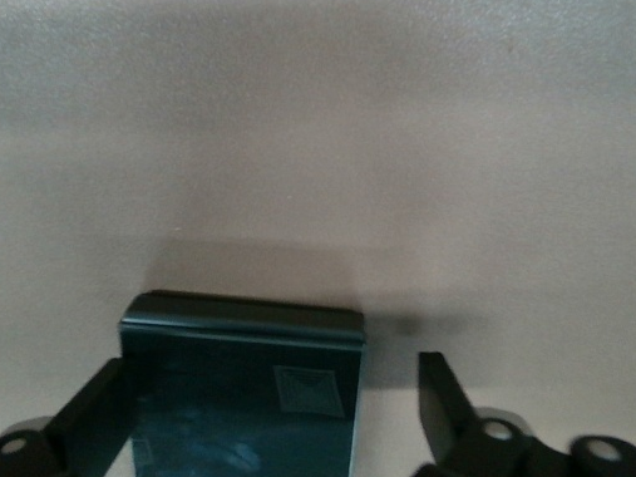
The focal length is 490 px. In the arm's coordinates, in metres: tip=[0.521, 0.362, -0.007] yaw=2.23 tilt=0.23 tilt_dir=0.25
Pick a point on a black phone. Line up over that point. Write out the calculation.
Black phone: pixel (240, 385)
Where the gripper would land: (278, 363)
Error right in the image ≈ -0.008 m
Error up in the image ≈ 0.011 m (measured parallel to the ground, though from here the point appears below the landing spot)
Image right, in the arm's axes = (cos(yaw), sin(yaw)) = (cos(2.23), sin(2.23)) = (-0.612, 0.790)
Image up, in the arm's axes = (-sin(yaw), cos(yaw)) = (-0.790, -0.612)
Move = error right × image right + error up × image up = -0.008 × (-0.612, 0.790) + 0.011 × (-0.790, -0.612) = (-0.004, -0.013) m
New position = tip + move = (0.521, 0.362) + (-0.004, -0.013) = (0.517, 0.349) m
Length of the move = √((-0.004)² + (-0.013)²) = 0.014 m
Already lined up (within 0.02 m)? 0.014 < 0.02, so yes
